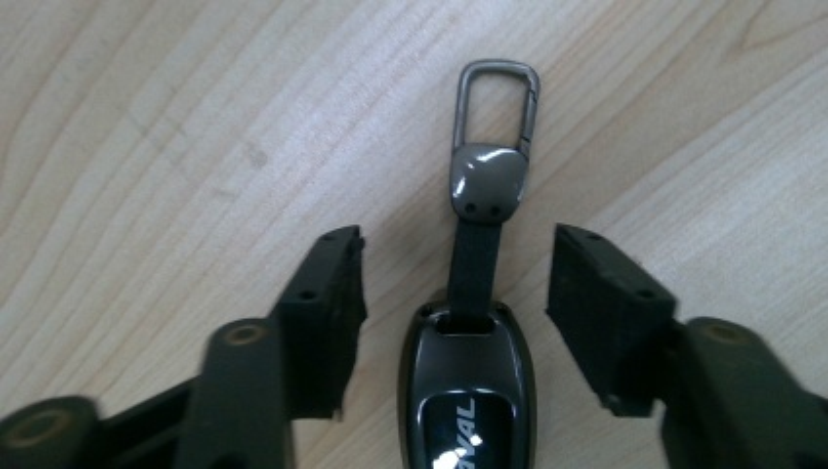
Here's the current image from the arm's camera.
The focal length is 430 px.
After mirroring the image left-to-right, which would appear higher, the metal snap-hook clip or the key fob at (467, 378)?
The metal snap-hook clip.
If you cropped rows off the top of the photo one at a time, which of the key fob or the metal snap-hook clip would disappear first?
The metal snap-hook clip.
